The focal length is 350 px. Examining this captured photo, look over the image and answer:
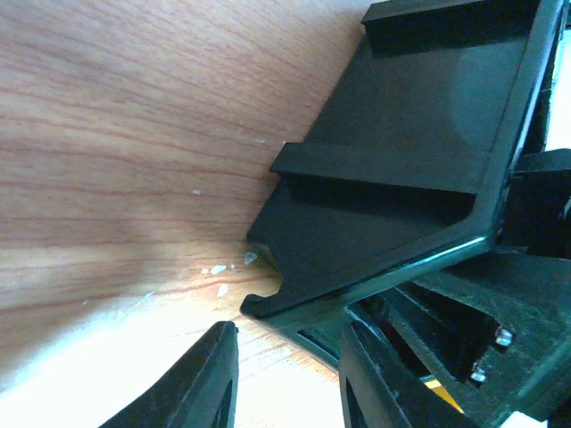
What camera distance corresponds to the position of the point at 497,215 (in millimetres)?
83

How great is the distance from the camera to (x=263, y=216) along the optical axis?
129 mm

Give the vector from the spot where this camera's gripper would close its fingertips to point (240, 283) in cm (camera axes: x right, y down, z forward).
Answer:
(-1.7, -0.9, 3.7)

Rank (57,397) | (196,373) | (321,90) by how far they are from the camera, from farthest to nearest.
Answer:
(321,90) > (57,397) > (196,373)

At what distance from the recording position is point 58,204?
7.9cm

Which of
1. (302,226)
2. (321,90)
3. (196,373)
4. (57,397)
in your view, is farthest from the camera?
(321,90)

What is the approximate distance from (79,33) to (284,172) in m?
0.072

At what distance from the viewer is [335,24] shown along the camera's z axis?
0.152 meters

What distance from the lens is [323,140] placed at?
136 mm

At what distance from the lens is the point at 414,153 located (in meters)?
0.101

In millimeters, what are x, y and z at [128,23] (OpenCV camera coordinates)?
(-38, -47, 85)

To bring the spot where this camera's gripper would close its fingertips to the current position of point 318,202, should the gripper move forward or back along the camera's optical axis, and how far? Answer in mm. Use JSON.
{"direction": "forward", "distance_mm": 21}

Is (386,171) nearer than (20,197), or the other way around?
(20,197)

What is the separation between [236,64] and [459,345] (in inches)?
4.96

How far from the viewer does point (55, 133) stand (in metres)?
0.077

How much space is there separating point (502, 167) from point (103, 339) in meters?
0.113

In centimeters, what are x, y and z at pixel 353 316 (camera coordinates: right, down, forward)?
(2.3, 3.2, 11.0)

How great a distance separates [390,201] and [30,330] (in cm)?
9.7

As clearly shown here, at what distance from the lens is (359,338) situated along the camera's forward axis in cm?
8.1

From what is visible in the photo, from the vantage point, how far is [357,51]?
166 millimetres

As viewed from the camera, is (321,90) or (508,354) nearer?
(508,354)

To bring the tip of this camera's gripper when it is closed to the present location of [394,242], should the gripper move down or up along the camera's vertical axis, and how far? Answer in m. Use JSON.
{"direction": "up", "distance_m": 0.027}

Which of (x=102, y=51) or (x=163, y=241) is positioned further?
(x=163, y=241)

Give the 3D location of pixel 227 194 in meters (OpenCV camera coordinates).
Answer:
(-0.019, -0.007, 0.119)

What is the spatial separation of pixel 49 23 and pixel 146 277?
65mm

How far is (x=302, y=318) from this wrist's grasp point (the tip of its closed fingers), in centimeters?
0.8

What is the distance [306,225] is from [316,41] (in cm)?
8.2
